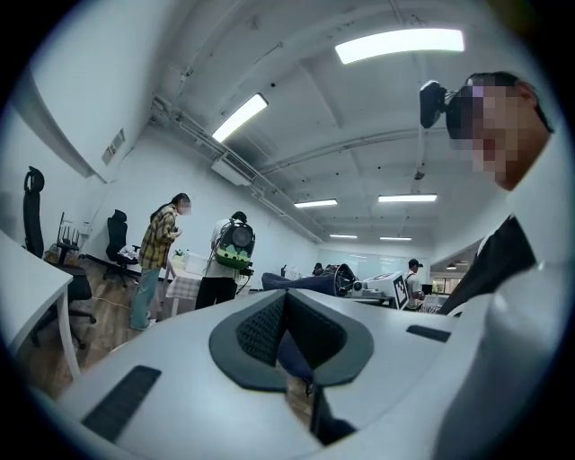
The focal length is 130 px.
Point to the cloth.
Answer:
(300,283)

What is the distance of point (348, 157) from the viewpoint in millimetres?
2569

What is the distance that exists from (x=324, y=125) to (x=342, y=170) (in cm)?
129.2

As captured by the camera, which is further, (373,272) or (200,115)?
(373,272)

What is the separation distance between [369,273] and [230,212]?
546.1cm

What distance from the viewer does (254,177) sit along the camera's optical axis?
10.303 ft

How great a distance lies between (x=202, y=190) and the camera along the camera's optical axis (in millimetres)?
2804

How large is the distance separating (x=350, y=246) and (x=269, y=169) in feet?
14.949

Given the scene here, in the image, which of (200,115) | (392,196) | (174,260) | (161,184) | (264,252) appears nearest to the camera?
(174,260)

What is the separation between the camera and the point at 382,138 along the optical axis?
1.811 metres

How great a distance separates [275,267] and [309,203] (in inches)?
95.73

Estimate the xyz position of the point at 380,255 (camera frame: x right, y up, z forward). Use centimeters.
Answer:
(390.4, -116.9, 486.2)

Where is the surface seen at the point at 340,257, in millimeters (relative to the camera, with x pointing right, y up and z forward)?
(2362, -1285, 5463)

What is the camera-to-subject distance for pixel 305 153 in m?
2.672

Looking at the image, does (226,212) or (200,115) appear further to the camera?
(226,212)

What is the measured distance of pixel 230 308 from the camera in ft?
0.244

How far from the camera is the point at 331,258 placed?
222.09 inches

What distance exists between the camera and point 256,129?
2.295m
